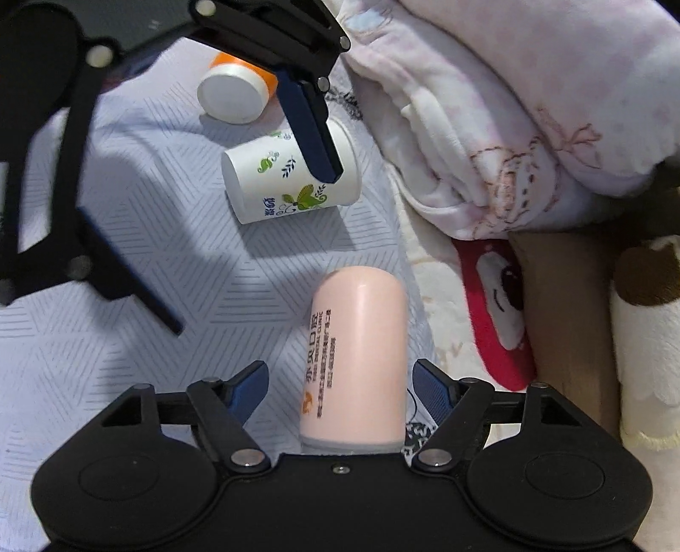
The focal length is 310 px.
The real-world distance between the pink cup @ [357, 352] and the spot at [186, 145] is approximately 20.3 cm.
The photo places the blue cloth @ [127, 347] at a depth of 16.1 cm.
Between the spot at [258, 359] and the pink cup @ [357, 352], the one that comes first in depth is the pink cup @ [357, 352].
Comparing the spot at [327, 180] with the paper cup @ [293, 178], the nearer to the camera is the spot at [327, 180].
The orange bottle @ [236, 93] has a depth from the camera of 19.5 cm.
